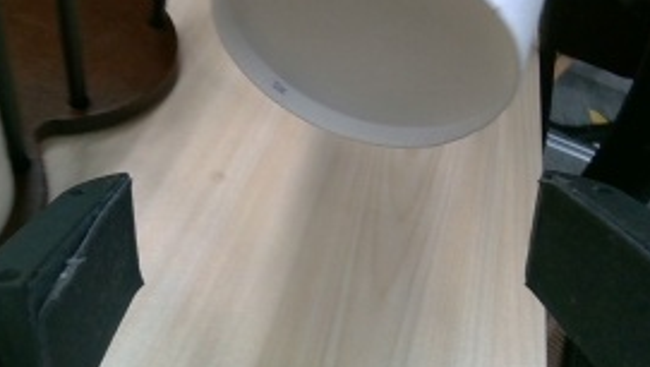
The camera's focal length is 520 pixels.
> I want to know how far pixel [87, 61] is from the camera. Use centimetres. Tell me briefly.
21.9 cm.
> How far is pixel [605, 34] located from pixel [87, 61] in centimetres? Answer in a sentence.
The distance is about 149.9 cm.
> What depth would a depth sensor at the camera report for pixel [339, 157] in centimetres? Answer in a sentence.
The depth is 24.6 cm.
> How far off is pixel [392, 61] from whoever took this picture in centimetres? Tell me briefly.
8.7 cm or so.
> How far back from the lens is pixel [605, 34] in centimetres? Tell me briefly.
Roughly 141.4 cm from the viewpoint.
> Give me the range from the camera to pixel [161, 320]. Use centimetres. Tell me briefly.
Roughly 17.6 cm from the viewpoint.
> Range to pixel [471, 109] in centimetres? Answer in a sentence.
That's 9.1 cm.
